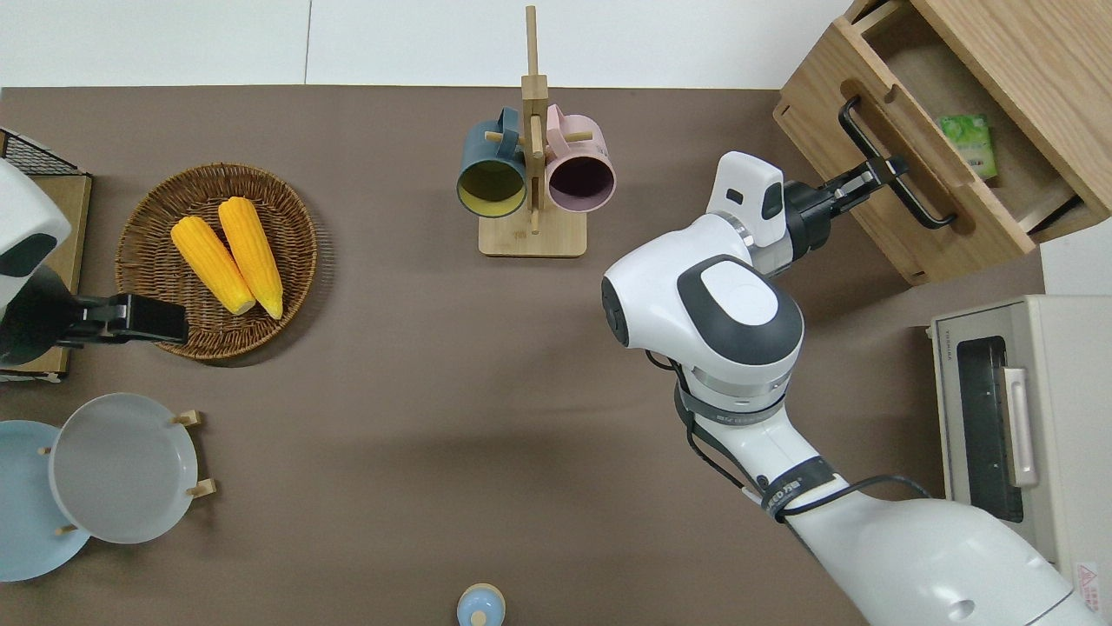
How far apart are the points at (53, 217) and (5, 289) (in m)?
0.051
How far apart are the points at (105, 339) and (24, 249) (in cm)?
12.5
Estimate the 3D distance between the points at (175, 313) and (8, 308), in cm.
11.3
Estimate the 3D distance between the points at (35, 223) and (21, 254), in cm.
2.0
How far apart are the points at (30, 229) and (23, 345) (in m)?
0.095
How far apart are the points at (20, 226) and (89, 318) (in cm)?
10.7
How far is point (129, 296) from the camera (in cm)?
43.9
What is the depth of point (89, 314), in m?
0.437
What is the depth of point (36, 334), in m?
0.398
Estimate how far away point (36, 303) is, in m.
0.392
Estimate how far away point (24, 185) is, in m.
0.359
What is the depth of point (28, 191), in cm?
35.7
